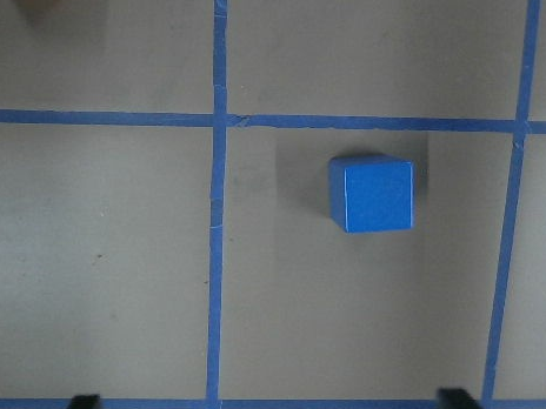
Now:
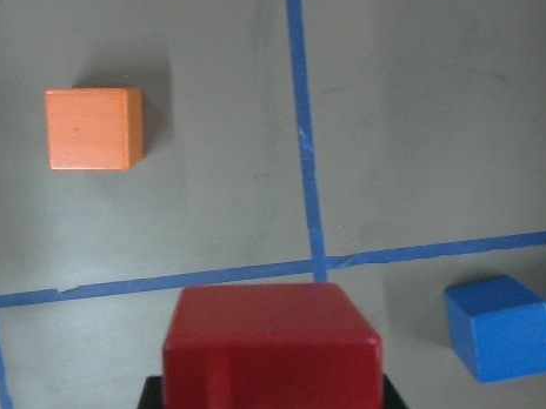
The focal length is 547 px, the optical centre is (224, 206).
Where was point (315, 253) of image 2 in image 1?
[218, 109]
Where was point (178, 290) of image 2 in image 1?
[85, 127]
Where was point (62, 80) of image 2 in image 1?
out of view
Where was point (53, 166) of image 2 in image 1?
out of view
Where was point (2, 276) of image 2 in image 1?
out of view
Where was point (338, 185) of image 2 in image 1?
[245, 46]
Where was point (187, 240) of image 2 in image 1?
[100, 79]
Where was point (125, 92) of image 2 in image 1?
out of view
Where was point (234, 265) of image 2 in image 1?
[142, 109]
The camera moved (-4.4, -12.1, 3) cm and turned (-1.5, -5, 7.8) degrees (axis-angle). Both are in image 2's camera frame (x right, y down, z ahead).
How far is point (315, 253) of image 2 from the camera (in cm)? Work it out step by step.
Same point in image 1: (218, 109)
Lens distortion: small
Corrected for the turn = (218, 109) rotated by (1.5, 5, -7.8) degrees = (252, 92)
Disparity in y = 92 − 253 = -161 px
Pixels from centre = 92 − 206 = -114 px
Depth = (focal length × move down − pixels from centre × move ahead) ÷ disparity = (547 × (-12.1) − (-114) × 3) ÷ (-161) = (-6618.7 − (-342)) ÷ (-161) = -6276.7 ÷ (-161) = 39.0 cm
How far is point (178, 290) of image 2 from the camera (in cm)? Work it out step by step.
Same point in image 1: (85, 127)
Lens distortion: small
Corrected for the turn = (85, 127) rotated by (1.5, 5, -7.8) degrees = (124, 130)
Disparity in y = 130 − 290 = -160 px
Pixels from centre = 130 − 206 = -76 px
Depth = (focal length × move down − pixels from centre × move ahead) ÷ disparity = (547 × (-12.1) − (-76) × 3) ÷ (-160) = (-6618.7 − (-228)) ÷ (-160) = -6390.7 ÷ (-160) = 39.9 cm
